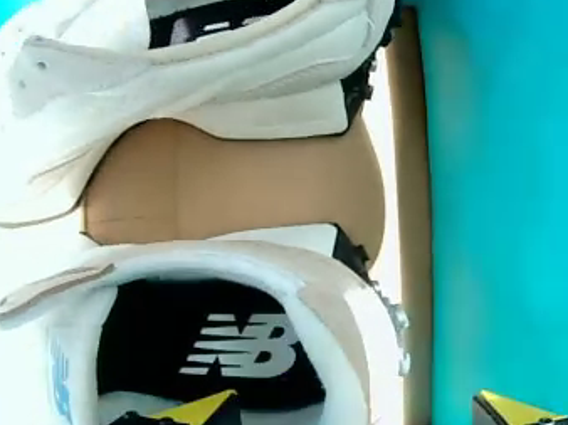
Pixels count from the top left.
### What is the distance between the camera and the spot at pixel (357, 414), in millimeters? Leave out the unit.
71

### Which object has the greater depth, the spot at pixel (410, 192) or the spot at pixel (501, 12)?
spot at pixel (410, 192)

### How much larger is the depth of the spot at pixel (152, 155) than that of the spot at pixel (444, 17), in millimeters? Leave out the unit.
42

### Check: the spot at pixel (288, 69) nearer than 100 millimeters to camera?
No

